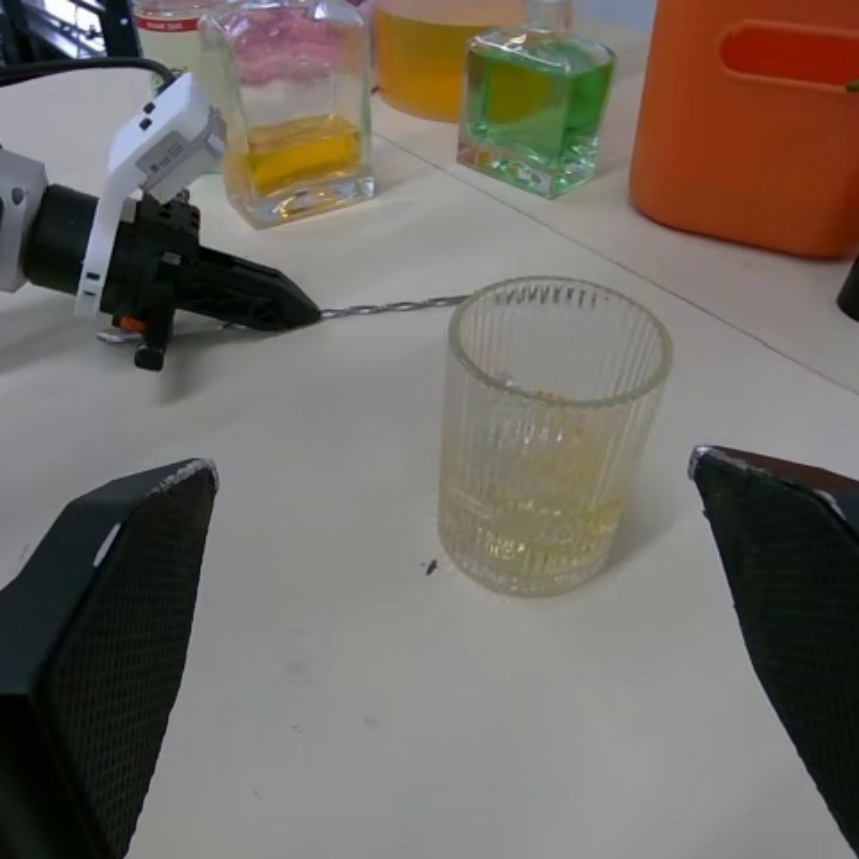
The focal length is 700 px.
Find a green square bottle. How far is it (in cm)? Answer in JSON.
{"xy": [537, 76], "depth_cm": 43.7}
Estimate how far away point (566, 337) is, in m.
0.240
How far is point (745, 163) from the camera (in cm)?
39.2
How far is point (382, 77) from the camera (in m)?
0.594
